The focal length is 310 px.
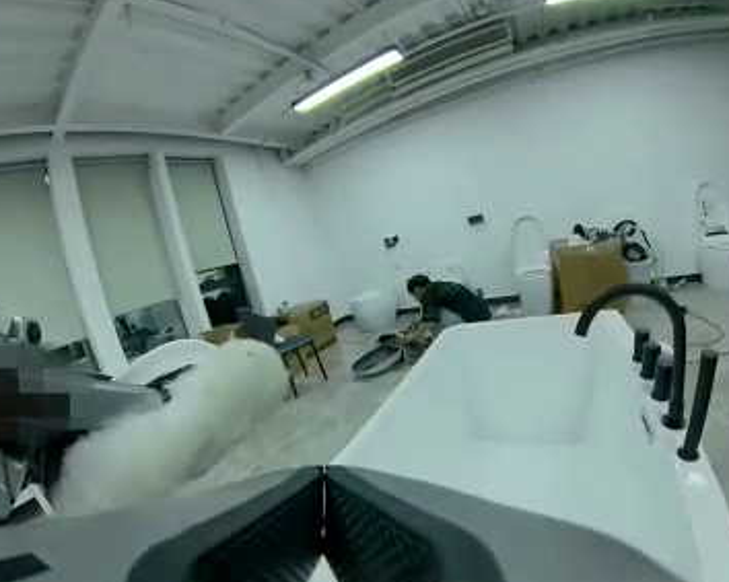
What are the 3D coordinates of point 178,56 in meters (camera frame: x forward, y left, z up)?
(1.797, 1.334, 1.801)

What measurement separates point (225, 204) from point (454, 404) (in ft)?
10.323

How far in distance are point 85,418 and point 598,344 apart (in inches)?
53.65

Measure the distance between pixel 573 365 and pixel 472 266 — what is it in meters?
2.596

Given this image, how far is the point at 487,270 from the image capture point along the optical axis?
11.429 ft

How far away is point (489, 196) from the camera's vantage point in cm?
330.2

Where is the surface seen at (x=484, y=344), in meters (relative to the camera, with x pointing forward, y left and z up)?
(1.256, -0.504, -0.217)

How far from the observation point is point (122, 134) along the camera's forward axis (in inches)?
86.02

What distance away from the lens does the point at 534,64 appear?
2.679 m

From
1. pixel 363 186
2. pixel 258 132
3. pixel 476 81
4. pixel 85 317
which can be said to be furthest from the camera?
pixel 363 186

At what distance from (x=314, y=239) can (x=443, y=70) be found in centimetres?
253.7

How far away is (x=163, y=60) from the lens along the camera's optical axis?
176.6 centimetres

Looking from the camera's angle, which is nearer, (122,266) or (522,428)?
(522,428)

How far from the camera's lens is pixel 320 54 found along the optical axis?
7.235 ft

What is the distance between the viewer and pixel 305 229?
4069 millimetres

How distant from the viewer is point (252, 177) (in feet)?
11.316

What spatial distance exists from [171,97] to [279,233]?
1.887 metres

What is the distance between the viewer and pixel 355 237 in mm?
4172

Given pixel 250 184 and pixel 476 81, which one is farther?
pixel 250 184

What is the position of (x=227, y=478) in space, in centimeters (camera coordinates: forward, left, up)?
(138.7, 71.5, -100.0)

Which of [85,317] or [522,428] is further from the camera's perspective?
[85,317]

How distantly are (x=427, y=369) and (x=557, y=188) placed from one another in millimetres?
2926

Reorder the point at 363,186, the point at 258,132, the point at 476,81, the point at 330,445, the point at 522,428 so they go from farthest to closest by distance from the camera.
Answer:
the point at 363,186
the point at 258,132
the point at 476,81
the point at 330,445
the point at 522,428
